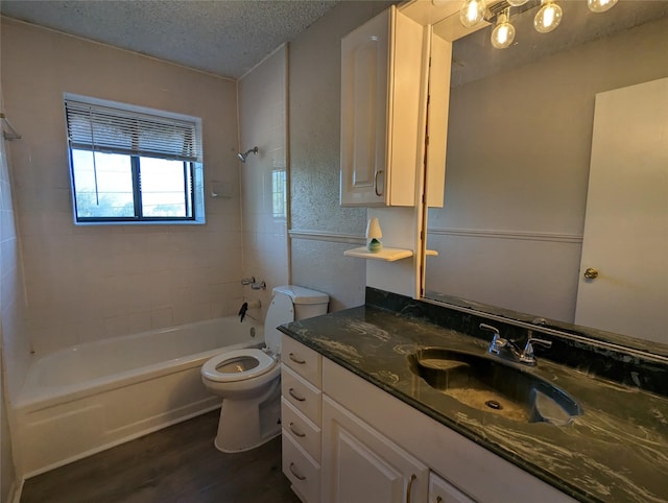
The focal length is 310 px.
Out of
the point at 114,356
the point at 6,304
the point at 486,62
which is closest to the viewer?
the point at 486,62

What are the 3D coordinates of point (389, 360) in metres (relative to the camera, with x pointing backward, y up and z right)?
(-1.08, -0.37, 0.19)

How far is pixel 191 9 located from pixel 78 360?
7.79 feet

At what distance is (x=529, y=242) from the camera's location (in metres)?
1.11

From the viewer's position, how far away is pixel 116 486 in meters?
1.56

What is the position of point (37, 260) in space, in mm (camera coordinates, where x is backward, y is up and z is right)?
(-2051, -58, -1934)

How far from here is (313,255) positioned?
6.70ft

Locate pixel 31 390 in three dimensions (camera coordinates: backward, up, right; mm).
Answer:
(-1699, -752, -1630)

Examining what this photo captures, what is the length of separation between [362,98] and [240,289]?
2.12 metres

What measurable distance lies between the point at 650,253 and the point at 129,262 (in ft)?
9.39

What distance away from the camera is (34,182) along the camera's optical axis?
6.57 ft

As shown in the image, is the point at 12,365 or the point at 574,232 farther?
the point at 12,365

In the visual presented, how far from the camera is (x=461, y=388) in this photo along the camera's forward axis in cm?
111

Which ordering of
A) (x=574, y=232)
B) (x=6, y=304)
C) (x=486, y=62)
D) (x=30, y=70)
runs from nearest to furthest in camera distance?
(x=574, y=232)
(x=486, y=62)
(x=6, y=304)
(x=30, y=70)

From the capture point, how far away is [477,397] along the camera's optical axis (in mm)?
1064

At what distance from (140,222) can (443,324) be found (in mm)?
2302

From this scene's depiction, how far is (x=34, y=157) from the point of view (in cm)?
199

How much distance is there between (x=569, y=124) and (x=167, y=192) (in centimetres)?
268

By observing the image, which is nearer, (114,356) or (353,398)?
(353,398)

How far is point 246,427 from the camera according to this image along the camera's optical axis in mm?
1814

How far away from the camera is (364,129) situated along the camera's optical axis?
4.49 ft

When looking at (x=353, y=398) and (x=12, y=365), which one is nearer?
(x=353, y=398)

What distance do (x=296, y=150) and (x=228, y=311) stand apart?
1.63 meters
